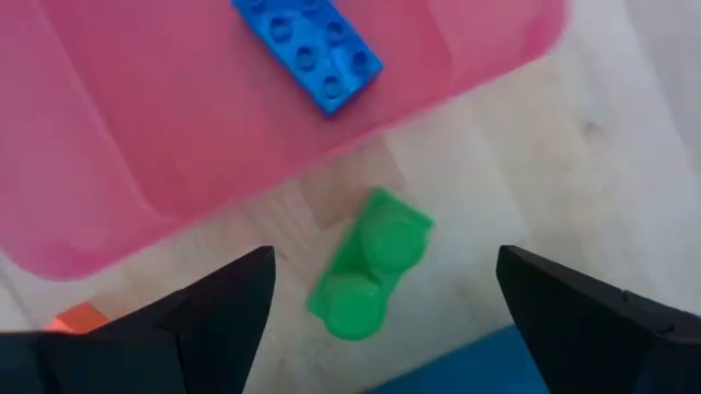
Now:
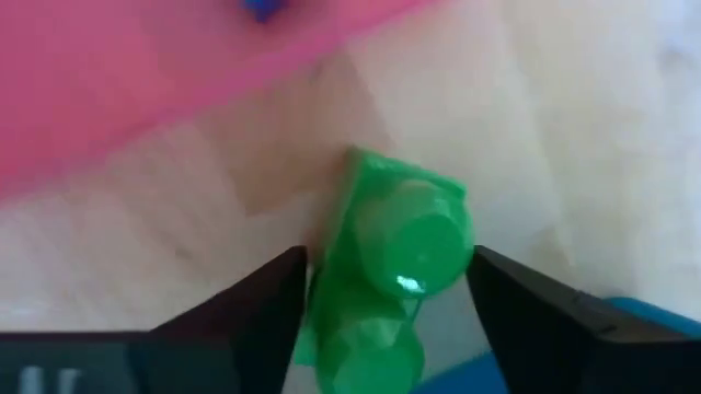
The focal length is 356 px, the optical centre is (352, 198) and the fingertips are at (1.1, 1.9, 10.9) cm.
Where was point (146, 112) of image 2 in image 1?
[271, 173]
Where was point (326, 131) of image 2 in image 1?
[365, 181]
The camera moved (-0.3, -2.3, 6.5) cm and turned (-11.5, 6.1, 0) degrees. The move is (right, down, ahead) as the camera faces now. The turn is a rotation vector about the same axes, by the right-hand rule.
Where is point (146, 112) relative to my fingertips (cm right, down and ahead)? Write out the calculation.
In image 1: (271, 173)
Lens distortion: small
Without the rotation = (271, 173) rotated by (11.5, -6.1, 0) degrees = (226, 97)
Disparity in x = 226 - 146 = 80 px
Pixels from centre = 226 - 352 = -126 px
Depth = (focal length × move right - pixels from centre × move ahead) / disparity = (356 × (-0.3) - (-126) × 6.5) / 80 = (-106.8 - (-819)) / 80 = 712.2 / 80 = 8.9 cm
Right of the camera = (x - centre x) × depth / focal length = (146 - 352) × 8.9 / 356 = -5.2 cm
Down from the camera = (y - centre y) × depth / focal length = (112 - 198) × 8.9 / 356 = -2.1 cm
Offset = (right, down, depth) - fingertips = (-5.2, -2.1, 8.9) - (1.1, 1.9, 10.9) = (-6.3, -4.0, -2.0) cm
Is that point where the fingertips would close? no
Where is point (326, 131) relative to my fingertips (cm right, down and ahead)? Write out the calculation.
In image 1: (365, 181)
Lens distortion: small
Without the rotation = (365, 181) rotated by (11.5, -6.1, 0) degrees = (327, 108)
Disparity in y = 108 - 131 = -23 px
Pixels from centre = 108 - 198 = -90 px
Depth = (focal length × move down - pixels from centre × move ahead) / disparity = (356 × (-2.3) - (-90) × 6.5) / (-23) = (-818.8 - (-585)) / (-23) = -233.8 / (-23) = 10.2 cm
Right of the camera = (x - centre x) × depth / focal length = (326 - 352) × 10.2 / 356 = -0.7 cm
Down from the camera = (y - centre y) × depth / focal length = (131 - 198) × 10.2 / 356 = -1.9 cm
Offset = (right, down, depth) - fingertips = (-0.7, -1.9, 10.2) - (1.1, 1.9, 10.9) = (-1.8, -3.8, -0.7) cm
Is that point where the fingertips would close? no
